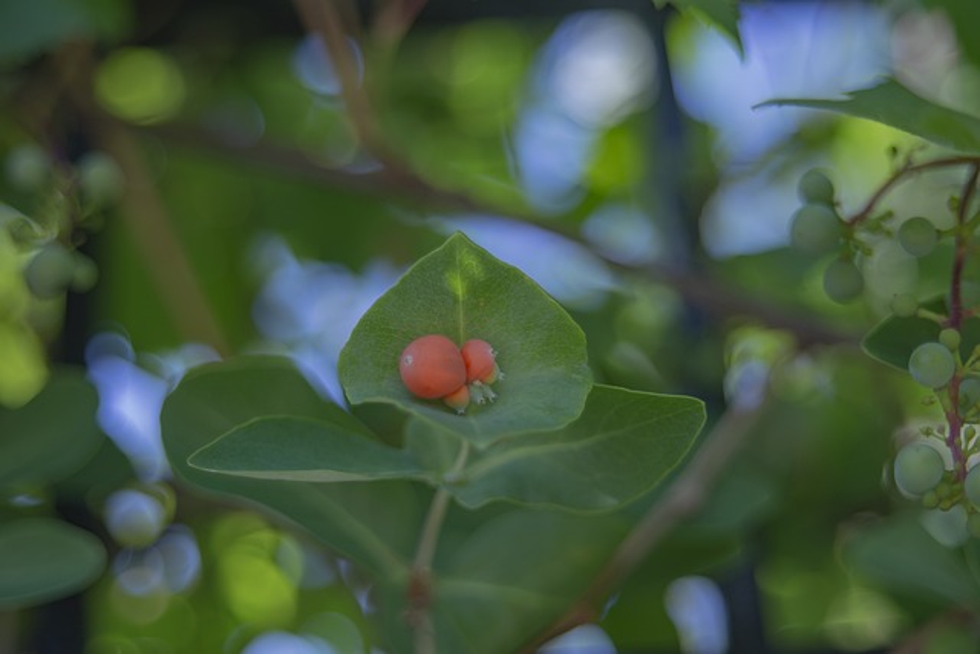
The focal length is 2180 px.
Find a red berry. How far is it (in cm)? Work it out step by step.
Pixel: (432, 366)
Endpoints: (401, 353), (464, 383)
Span in the image = √((464 − 401)² + (383 − 353)²) = 70 px
Real span ≈ 1.0 cm
Distance = focal length × real span / span in the image = 2180 × 1.0 / 70 = 31.1 cm
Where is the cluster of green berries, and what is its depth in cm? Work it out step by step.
Pixel: (844, 236)
Endpoints: (792, 219), (930, 253)
Span in the image = √((930 − 792)² + (253 − 219)²) = 142 px
Real span ≈ 2.4 cm
Distance = focal length × real span / span in the image = 2180 × 2.4 / 142 = 36.8 cm
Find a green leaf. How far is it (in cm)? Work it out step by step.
Pixel: (584, 454)
Endpoints: (449, 487), (703, 423)
Span in the image = √((703 − 449)² + (487 − 423)²) = 262 px
Real span ≈ 4.3 cm
Distance = focal length × real span / span in the image = 2180 × 4.3 / 262 = 35.8 cm
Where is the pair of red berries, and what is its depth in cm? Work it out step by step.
Pixel: (449, 371)
Endpoints: (398, 362), (499, 377)
Span in the image = √((499 − 398)² + (377 − 362)²) = 102 px
Real span ≈ 1.5 cm
Distance = focal length × real span / span in the image = 2180 × 1.5 / 102 = 32.1 cm
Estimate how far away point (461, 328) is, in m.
0.322
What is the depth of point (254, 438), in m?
0.331
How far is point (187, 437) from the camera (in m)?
0.368
